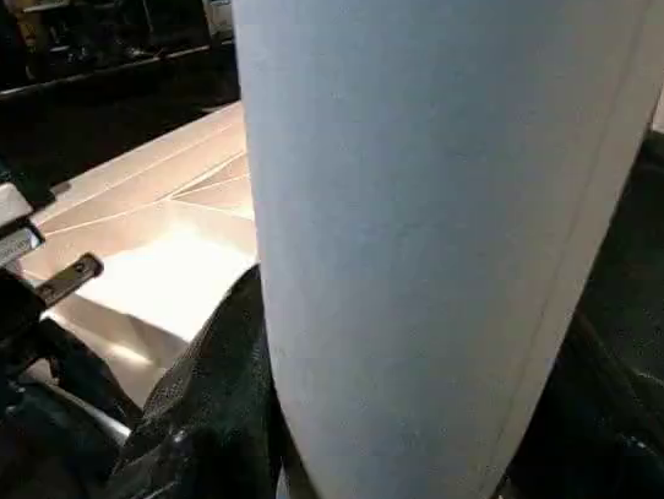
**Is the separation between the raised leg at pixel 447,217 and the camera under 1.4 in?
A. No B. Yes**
A

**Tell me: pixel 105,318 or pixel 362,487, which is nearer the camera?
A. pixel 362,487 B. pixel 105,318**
A

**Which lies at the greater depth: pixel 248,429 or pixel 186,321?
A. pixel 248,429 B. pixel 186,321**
B

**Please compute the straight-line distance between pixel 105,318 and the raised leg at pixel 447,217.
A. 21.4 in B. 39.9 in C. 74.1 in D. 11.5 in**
D

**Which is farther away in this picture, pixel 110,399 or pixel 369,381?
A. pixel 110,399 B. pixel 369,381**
A

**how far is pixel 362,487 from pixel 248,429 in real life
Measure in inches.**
0.8 in

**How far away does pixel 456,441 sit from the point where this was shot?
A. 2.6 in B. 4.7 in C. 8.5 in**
A

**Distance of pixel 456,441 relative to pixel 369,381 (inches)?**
0.6 in

